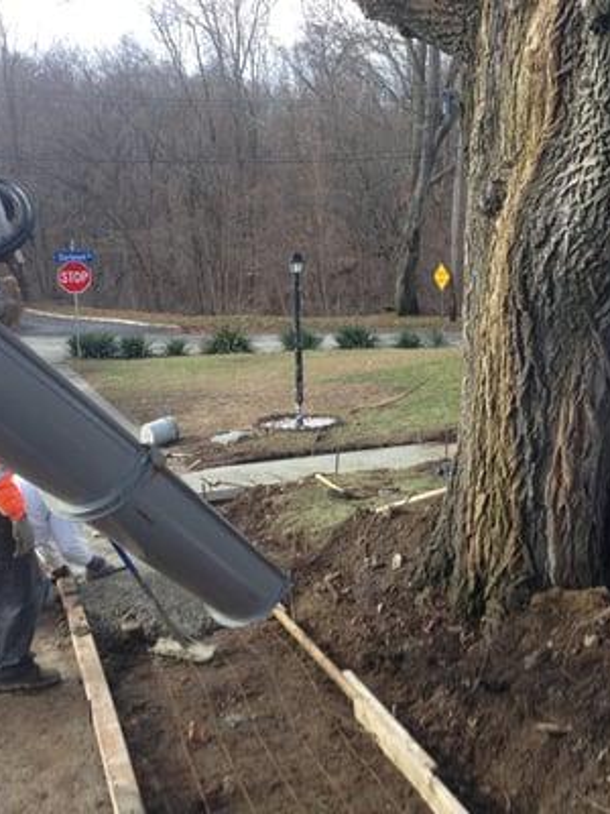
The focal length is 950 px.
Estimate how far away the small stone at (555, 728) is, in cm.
354.7
